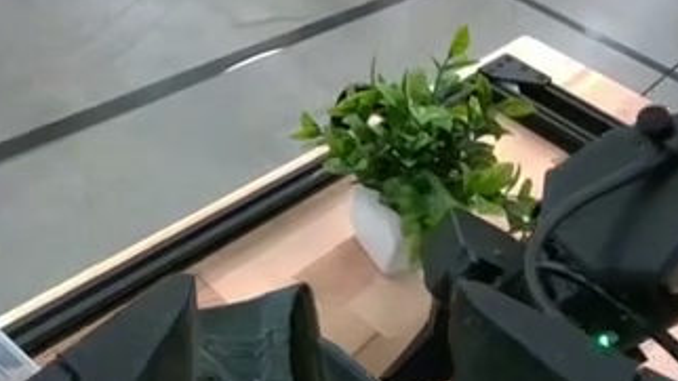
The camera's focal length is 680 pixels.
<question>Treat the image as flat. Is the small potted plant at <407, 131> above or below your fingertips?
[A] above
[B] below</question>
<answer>[A]</answer>
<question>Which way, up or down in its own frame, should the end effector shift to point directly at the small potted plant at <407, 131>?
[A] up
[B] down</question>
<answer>[B]</answer>
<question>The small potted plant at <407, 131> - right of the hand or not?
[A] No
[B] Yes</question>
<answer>[B]</answer>
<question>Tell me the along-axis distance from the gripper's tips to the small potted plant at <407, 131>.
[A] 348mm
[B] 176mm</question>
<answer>[A]</answer>
